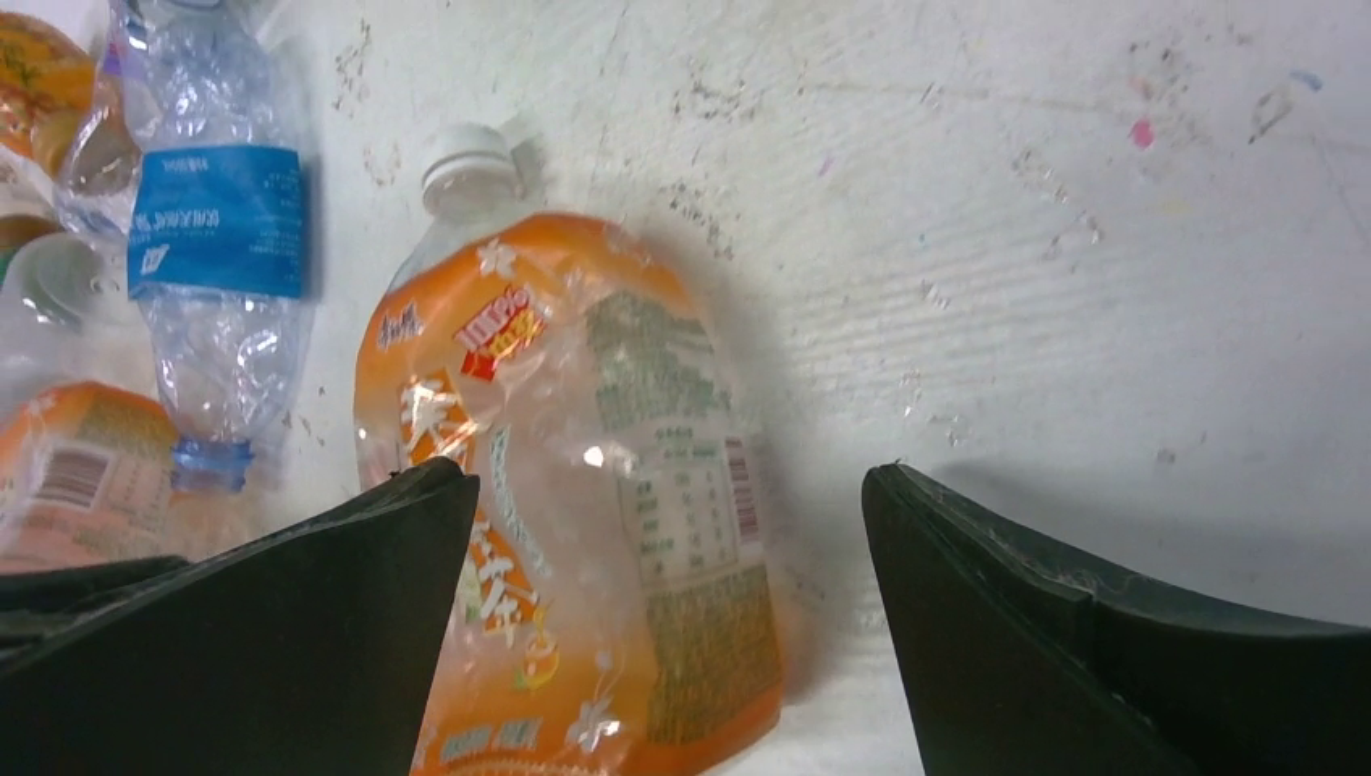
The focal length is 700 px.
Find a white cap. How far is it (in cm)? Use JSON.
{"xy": [469, 146], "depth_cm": 22.1}
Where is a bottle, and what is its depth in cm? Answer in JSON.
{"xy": [215, 233], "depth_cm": 29.2}
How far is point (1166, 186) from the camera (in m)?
0.140
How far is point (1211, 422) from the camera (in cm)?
13.8
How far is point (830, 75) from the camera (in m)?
0.178
